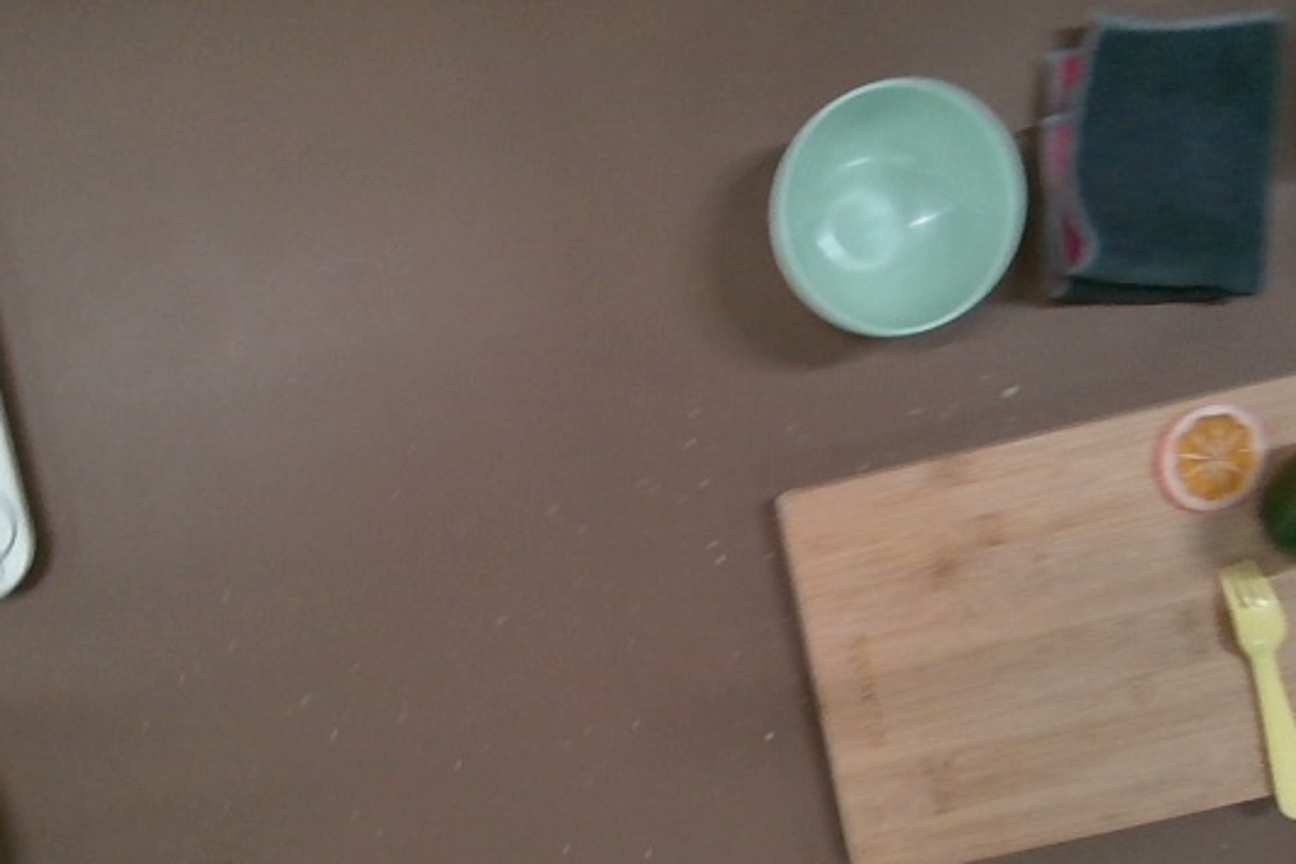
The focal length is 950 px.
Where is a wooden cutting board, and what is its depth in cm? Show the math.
Position in the image: (1028, 669)
Endpoints: (1022, 442), (1106, 831)
Size in pixels = √((1106 − 1022)² + (831 − 442)²) = 398 px
Actual size ≈ 23.5 cm
Distance = focal length × actual size / size in pixels = 950 × 23.5 / 398 = 56.1 cm
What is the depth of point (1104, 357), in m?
0.520
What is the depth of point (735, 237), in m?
0.515
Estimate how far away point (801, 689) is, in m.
0.554
